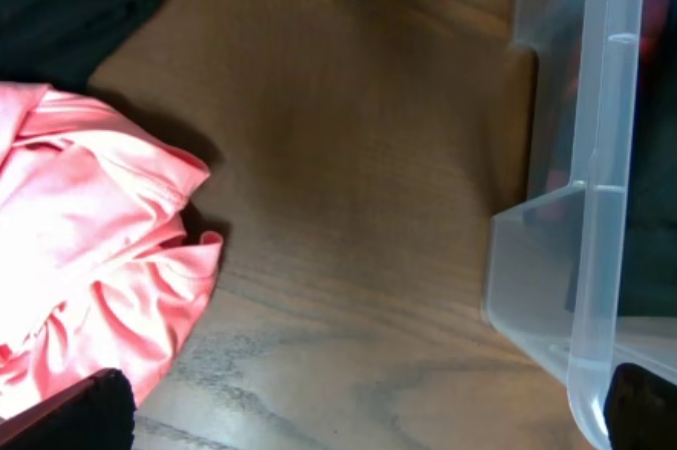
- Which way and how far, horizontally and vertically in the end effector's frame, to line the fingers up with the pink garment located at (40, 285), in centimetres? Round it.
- left: 14 cm, down: 5 cm
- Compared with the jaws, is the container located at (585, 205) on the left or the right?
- right
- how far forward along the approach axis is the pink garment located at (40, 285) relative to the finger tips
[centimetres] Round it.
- 11 cm
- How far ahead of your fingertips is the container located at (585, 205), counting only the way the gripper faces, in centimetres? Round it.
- 7 cm
